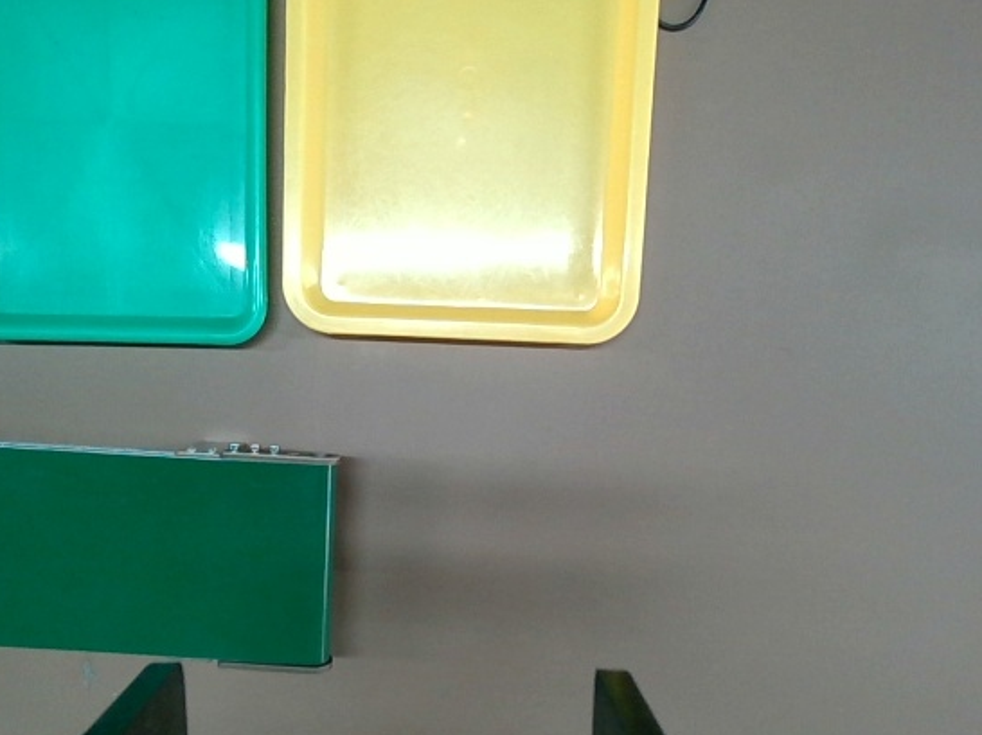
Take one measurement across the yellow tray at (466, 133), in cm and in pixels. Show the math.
Physical size ≈ 26.4 cm
Edge pixels: (286, 164), (646, 171)
Size in pixels = √((646 − 286)² + (171 − 164)²) = 360 px
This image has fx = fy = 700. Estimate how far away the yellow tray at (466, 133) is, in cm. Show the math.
Distance = focal length × physical size ÷ size in pixels = 700 × 26.4 ÷ 360 = 51.3 cm
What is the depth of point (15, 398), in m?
0.56
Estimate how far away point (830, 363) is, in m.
0.54
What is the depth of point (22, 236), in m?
0.54
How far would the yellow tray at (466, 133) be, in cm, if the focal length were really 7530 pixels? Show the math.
Distance = focal length × physical size ÷ size in pixels = 7530 × 26.4 ÷ 360 = 552.2 cm
